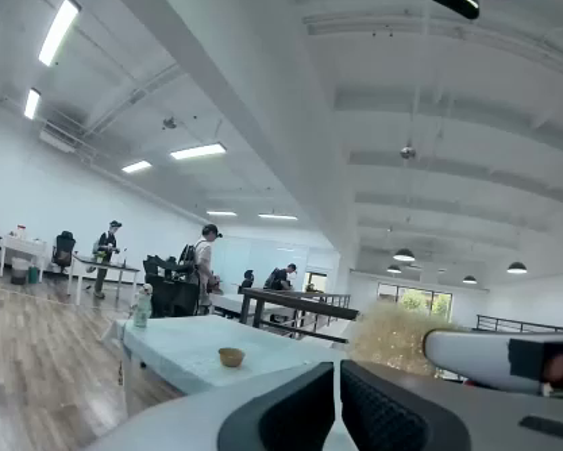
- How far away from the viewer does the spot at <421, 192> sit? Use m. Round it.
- Looks like 3.87 m.
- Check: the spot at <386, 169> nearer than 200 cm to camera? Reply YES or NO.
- NO
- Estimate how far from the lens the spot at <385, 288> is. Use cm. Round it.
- The spot at <385, 288> sits about 544 cm away.
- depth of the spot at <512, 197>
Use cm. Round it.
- About 255 cm from the camera.
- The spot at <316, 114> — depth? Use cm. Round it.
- 228 cm from the camera.
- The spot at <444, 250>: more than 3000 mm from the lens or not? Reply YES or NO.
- YES
